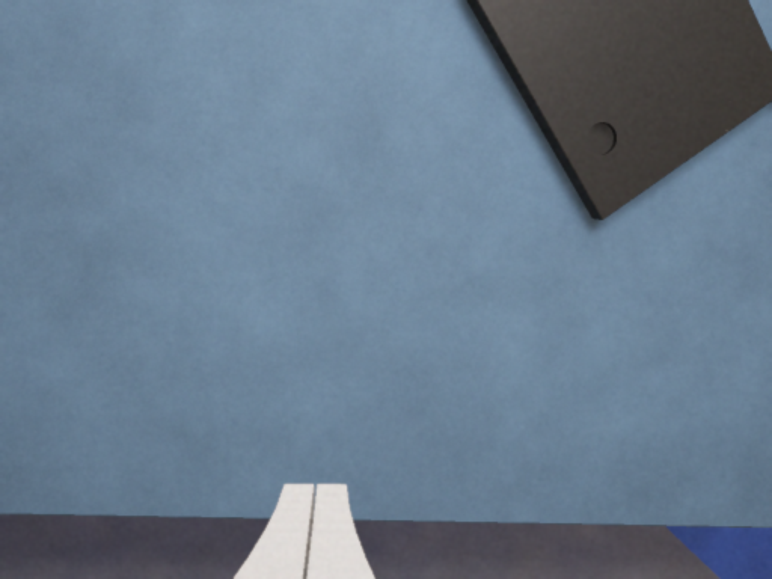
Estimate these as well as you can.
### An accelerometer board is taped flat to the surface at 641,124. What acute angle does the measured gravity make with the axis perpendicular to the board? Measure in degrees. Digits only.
0

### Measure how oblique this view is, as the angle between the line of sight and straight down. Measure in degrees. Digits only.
14

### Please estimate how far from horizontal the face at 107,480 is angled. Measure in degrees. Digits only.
0

